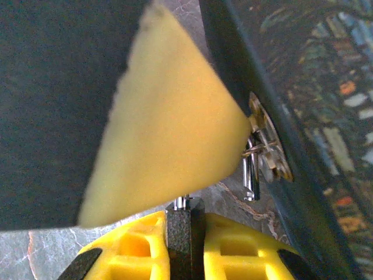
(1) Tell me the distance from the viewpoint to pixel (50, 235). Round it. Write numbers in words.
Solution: five inches
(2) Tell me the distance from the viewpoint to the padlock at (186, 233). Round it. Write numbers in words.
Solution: three inches
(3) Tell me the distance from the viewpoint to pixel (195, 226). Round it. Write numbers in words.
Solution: three inches
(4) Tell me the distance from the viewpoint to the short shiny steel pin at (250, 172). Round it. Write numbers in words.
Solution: three inches
